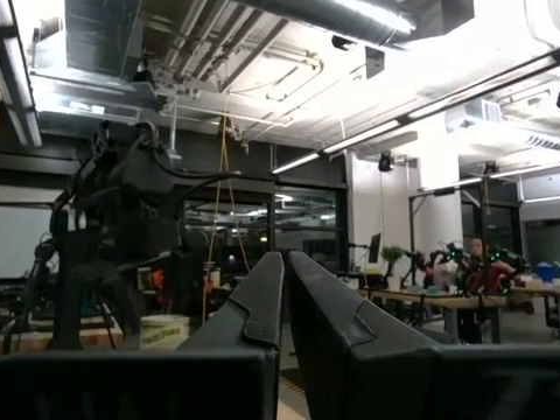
Say which is more distant from the camera: pixel <483, 174> or pixel <354, 23>. -> pixel <483, 174>
From the camera, how far is pixel <85, 275>, in cm? -> 43cm
Of pixel <249, 197> and pixel <254, 86>, which has the smaller depth? -> pixel <254, 86>
What's the camera depth reading for pixel <151, 296>, in cm? -> 449cm
How far from pixel <254, 86> is pixel <85, 275>, in cm? -> 393cm
Distance of pixel <436, 296> from the lens, in cm? -> 345cm
